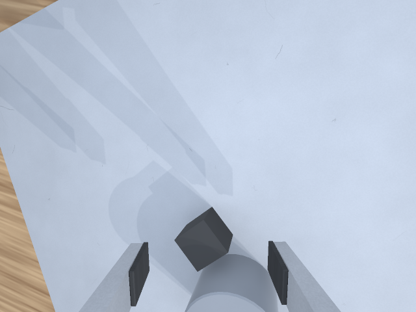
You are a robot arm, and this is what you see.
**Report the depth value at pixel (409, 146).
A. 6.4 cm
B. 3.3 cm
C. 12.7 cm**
C

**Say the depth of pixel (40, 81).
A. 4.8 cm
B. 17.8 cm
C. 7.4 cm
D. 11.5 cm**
B

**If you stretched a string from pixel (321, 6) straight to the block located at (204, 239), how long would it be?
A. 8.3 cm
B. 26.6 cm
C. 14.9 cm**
C

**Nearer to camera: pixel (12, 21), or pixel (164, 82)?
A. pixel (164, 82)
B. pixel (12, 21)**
A

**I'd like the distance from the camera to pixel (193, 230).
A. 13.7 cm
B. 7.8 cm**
A

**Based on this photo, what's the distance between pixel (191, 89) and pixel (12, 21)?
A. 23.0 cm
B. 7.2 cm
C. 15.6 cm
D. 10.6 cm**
C

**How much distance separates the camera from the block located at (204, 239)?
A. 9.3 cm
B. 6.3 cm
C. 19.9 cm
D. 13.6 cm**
D

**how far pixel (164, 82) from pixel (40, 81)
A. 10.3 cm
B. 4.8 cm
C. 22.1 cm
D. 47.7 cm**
A

